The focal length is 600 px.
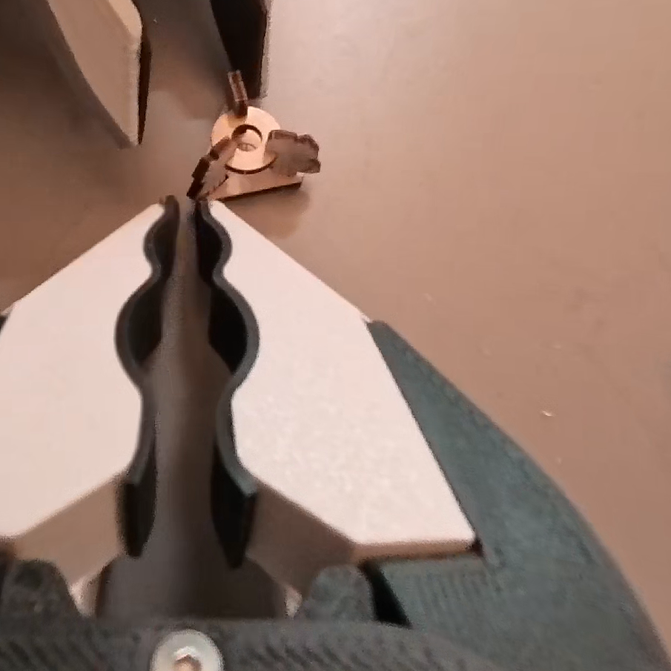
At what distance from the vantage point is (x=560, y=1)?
0.584ft

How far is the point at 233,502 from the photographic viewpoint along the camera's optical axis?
0.076 meters

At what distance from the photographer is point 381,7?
0.168m

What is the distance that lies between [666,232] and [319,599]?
14.7 centimetres

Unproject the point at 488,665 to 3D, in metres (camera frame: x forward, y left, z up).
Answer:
(0.059, -0.011, -0.027)

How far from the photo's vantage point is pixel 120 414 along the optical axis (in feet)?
0.247

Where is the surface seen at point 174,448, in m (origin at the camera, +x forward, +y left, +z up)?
(0.141, 0.040, -0.026)

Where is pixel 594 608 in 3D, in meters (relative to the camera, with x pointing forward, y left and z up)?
(0.070, -0.023, -0.025)

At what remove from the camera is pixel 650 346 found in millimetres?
167

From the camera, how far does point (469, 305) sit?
160 millimetres

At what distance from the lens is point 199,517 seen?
0.459ft

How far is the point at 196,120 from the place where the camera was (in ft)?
0.499

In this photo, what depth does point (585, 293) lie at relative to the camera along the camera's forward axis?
0.546 feet
